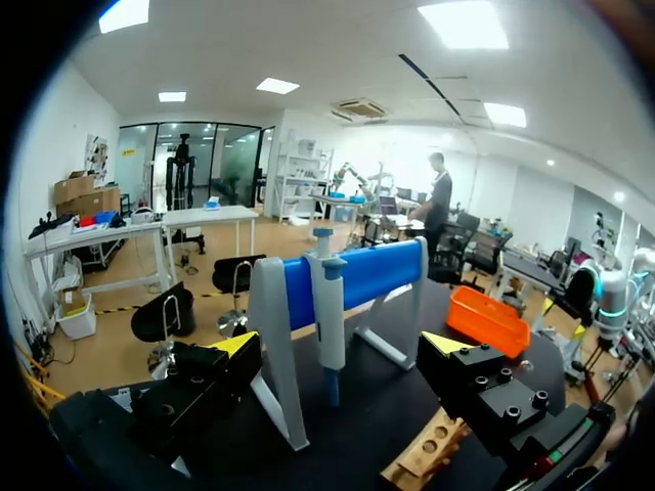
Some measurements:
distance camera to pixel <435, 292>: 30.8 in.
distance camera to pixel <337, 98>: 124.9 in.
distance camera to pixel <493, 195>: 154.6 in.
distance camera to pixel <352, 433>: 10.3 in.
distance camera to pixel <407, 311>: 24.8 in.
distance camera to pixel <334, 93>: 115.7 in.
